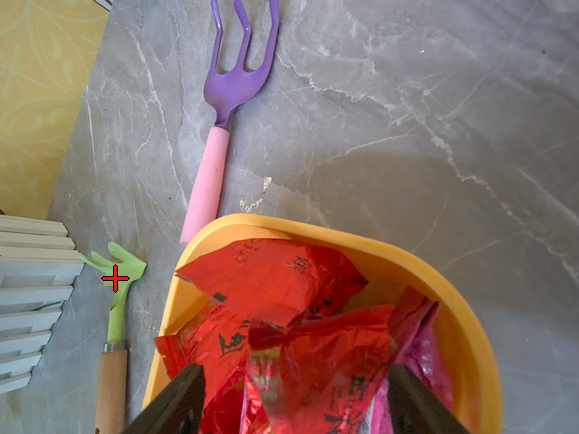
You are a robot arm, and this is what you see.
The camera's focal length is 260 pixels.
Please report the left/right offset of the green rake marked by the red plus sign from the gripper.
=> Left: 0.198 meters.
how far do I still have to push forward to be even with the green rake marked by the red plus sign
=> 0.172 meters.
